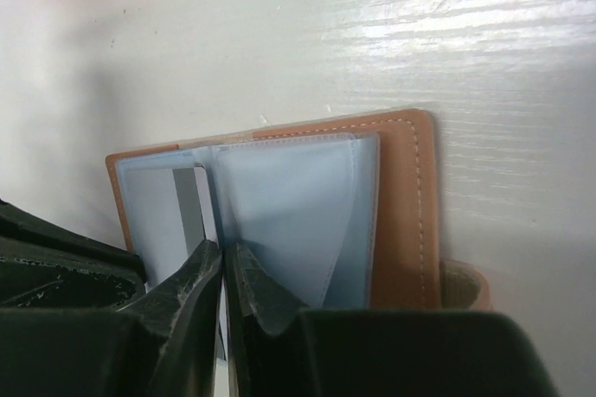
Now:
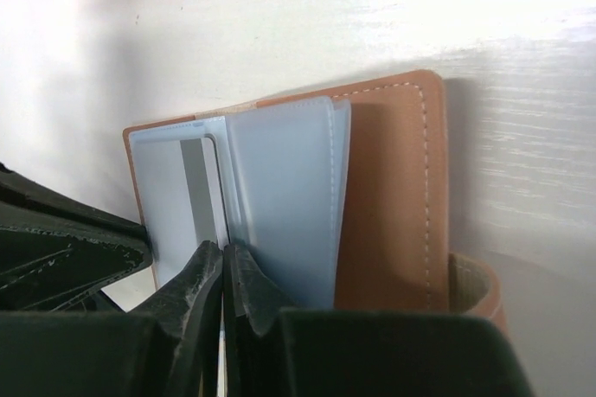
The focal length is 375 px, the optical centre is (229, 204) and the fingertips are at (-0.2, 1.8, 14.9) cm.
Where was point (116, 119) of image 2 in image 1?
[97, 149]
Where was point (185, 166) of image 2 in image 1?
[178, 193]
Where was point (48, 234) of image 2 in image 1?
[37, 265]
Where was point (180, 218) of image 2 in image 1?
[171, 243]
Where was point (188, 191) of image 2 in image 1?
[180, 216]
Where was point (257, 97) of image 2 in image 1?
[246, 128]
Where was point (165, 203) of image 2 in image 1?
[156, 229]
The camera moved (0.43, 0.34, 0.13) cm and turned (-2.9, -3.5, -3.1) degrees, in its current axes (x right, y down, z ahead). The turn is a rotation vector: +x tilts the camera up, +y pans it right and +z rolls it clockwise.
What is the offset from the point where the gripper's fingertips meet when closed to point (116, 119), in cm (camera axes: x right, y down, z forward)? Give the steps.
In image 1: (97, 149)
Lens distortion: small
Corrected for the turn = (97, 149) rotated by (2.9, 3.5, 3.1) degrees = (125, 124)
Shift in x = 125 − 116 = 9 px, too small to triangulate
Depth ≈ 21.9 cm
Right of the camera = (x − centre x) × depth ÷ focal length = (116 − 229) × 21.9 ÷ 375 = -6.6 cm
Down from the camera = (y − centre y) × depth ÷ focal length = (119 − 204) × 21.9 ÷ 375 = -5.0 cm
From the fingertips = (right, down, depth) − fingertips = (-6.6, -5.0, 21.9) − (-0.2, 1.8, 14.9) = (-6.4, -6.8, 7.0) cm
Between the fingers? no
